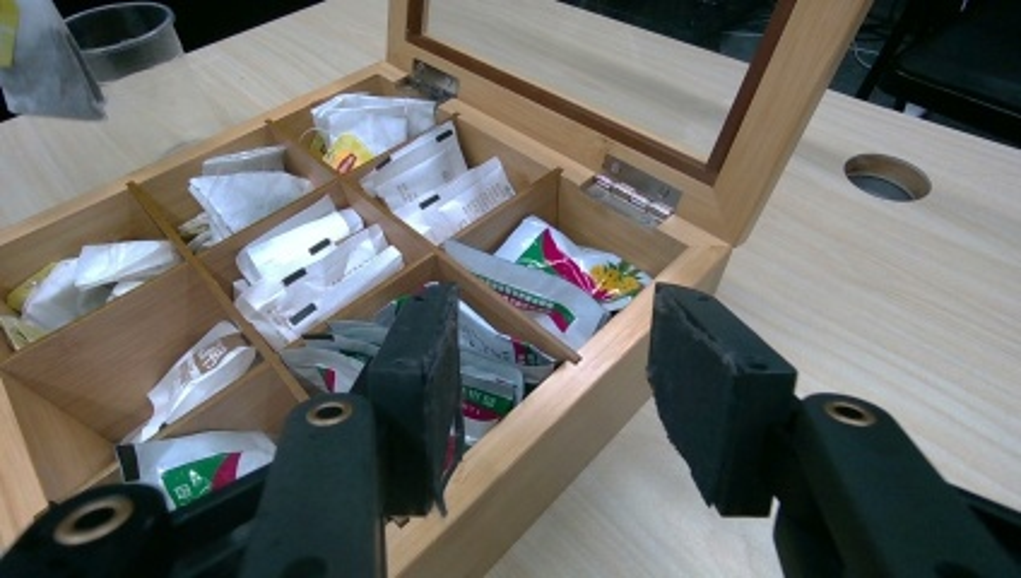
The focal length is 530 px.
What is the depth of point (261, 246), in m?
0.219
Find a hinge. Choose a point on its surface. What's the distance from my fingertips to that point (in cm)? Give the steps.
Where the fingertips would meet: at (550, 318), depth: about 11.2 cm
Hinge: at (624, 186), depth: about 22.3 cm
Ahead = object depth - fingertip depth = 22.3 - 11.2 = 11.1 cm
Right of the fingertips: about 4.0 cm
Down from the fingertips: about -5.0 cm
Straight-line distance = sqrt(ahead^2 + right^2 + down^2) = sqrt(11.1^2 + 4.0^2 + (-5.0)^2) = 12.8 cm
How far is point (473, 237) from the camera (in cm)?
21.0
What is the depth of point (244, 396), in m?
0.169
